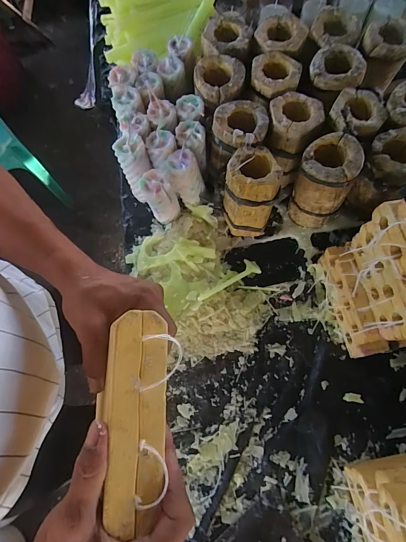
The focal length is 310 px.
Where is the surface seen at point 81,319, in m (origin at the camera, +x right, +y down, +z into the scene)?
(-0.112, 0.045, 0.290)

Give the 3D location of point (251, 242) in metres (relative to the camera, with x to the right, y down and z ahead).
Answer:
(0.098, -0.058, 0.638)

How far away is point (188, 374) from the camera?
21.71 inches

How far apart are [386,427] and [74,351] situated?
0.73 meters

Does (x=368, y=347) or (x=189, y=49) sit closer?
(x=368, y=347)

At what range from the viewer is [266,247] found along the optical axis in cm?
63.6

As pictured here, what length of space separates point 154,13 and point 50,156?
128.6cm

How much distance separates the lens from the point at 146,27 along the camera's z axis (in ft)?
2.27

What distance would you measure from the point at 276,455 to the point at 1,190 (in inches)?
21.25

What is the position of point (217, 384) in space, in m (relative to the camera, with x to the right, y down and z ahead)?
(0.025, 0.198, 0.548)

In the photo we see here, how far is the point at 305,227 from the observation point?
2.084 feet

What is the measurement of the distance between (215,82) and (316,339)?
50.6 centimetres

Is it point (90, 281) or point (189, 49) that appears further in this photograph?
point (189, 49)

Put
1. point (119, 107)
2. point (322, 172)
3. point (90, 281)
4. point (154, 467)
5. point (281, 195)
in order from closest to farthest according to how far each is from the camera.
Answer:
point (154, 467) → point (90, 281) → point (322, 172) → point (119, 107) → point (281, 195)

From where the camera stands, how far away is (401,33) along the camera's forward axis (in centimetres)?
56.6

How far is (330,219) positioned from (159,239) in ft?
1.14

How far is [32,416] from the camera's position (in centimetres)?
30.5

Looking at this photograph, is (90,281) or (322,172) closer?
(90,281)

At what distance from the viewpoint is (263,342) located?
22.39 inches

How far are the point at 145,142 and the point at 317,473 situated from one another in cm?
62.9

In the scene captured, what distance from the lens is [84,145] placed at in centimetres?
178.9

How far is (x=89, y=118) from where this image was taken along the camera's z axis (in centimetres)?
178.4

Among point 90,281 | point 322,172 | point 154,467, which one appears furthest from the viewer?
point 322,172
